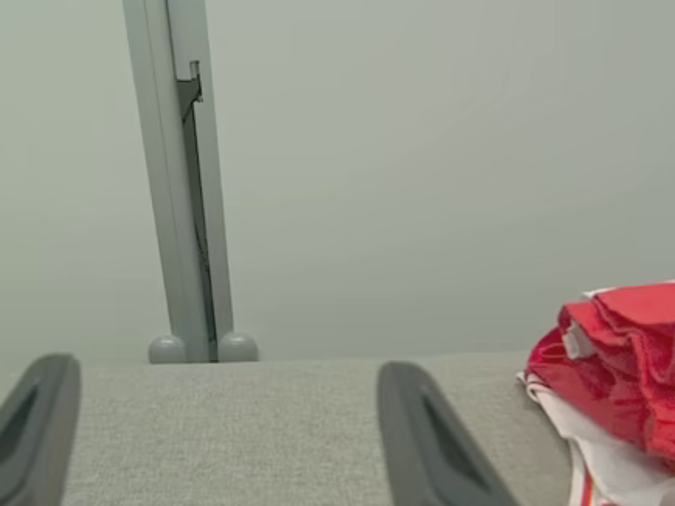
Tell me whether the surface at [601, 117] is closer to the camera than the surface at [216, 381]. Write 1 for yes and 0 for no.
0

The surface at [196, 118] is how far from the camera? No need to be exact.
26 in

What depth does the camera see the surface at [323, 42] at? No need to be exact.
25 in

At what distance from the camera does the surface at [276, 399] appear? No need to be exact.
16 in

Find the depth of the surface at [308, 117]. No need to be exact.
26 in

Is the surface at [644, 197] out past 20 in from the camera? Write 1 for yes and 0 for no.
1

